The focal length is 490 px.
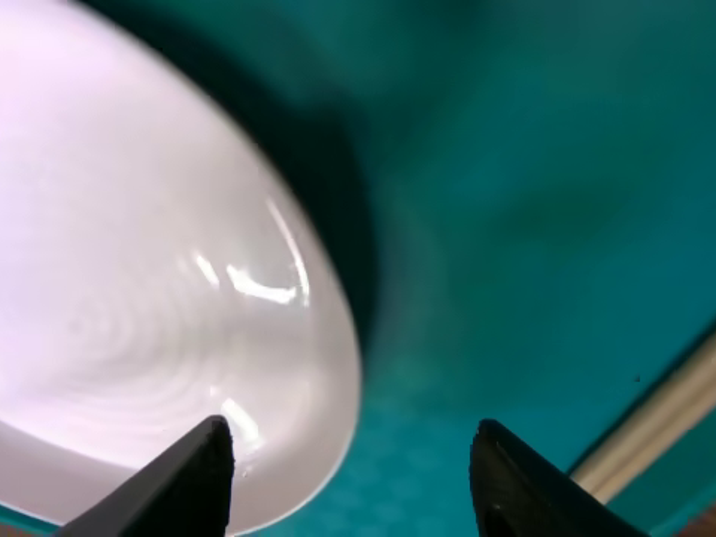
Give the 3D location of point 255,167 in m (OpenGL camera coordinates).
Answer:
(-0.023, 0.023, -0.109)

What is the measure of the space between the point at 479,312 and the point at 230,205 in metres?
0.074

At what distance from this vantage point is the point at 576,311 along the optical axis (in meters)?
0.133

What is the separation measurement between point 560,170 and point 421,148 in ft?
0.108

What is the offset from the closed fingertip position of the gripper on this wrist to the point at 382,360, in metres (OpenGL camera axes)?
(0.010, 0.006, -0.056)

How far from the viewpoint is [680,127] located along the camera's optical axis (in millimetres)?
105

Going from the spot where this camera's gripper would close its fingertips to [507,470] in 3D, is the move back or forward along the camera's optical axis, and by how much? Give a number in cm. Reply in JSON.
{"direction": "back", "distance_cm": 2.1}

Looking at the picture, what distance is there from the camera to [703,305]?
0.415 feet

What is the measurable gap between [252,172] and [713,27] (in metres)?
0.098

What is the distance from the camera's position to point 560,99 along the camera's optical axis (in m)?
0.106

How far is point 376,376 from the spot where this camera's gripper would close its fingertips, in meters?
0.061

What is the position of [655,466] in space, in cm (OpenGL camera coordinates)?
(9.3, -6.2, -15.1)

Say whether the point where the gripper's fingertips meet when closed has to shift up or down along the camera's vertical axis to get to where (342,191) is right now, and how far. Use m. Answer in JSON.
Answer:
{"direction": "up", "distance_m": 0.054}

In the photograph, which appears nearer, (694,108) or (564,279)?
(694,108)

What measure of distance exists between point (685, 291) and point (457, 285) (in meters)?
0.058

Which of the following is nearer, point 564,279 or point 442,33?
point 442,33

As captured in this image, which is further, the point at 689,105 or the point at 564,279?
the point at 564,279

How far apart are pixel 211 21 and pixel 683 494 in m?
0.187

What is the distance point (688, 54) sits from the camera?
3.86 inches

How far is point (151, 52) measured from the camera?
0.104 metres

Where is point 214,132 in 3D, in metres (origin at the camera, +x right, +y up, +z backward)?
(-0.032, 0.030, -0.106)

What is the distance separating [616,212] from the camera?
4.60 inches

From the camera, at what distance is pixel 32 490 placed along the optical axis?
0.578 feet

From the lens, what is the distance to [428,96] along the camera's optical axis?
0.109 m
